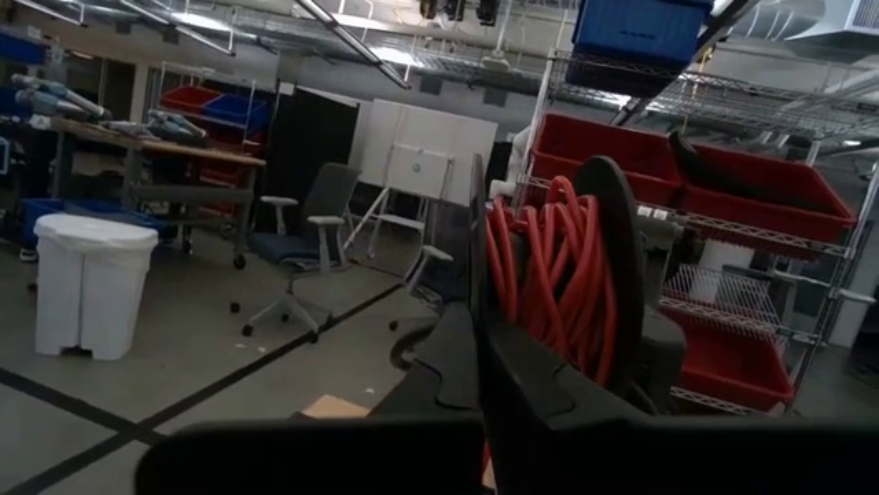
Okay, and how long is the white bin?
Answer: 61 centimeters.
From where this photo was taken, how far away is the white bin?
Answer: 196 centimeters.
